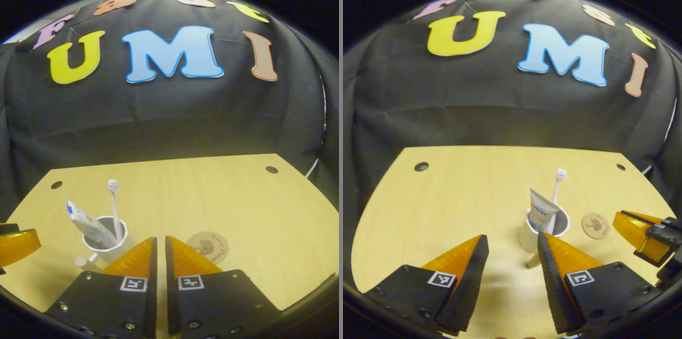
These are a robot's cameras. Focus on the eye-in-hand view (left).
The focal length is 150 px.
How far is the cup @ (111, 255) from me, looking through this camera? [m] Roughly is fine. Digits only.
0.16
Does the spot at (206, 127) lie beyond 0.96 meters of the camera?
no
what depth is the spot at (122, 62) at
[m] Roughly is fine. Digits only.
0.39
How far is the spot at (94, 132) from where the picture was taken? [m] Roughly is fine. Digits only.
0.55
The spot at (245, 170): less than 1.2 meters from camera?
yes
